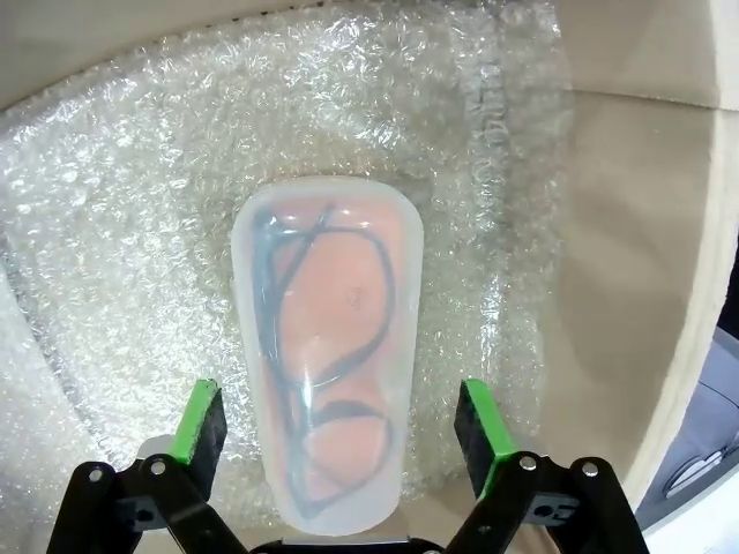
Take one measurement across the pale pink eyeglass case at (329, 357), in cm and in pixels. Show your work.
Real size ≈ 6.0 cm
Edges: (246, 357), (412, 357)
Apparent size = 412 − 246 = 166 px
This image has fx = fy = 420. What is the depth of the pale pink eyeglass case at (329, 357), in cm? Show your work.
Depth = focal length × real size ÷ apparent size = 420 × 6.0 ÷ 166 = 15.2 cm
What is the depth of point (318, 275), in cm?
13.3
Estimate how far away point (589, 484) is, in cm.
8.3
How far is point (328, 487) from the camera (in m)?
0.17
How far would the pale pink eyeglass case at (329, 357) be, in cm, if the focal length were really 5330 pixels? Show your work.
Depth = focal length × real size ÷ apparent size = 5330 × 6.0 ÷ 166 = 192.7 cm
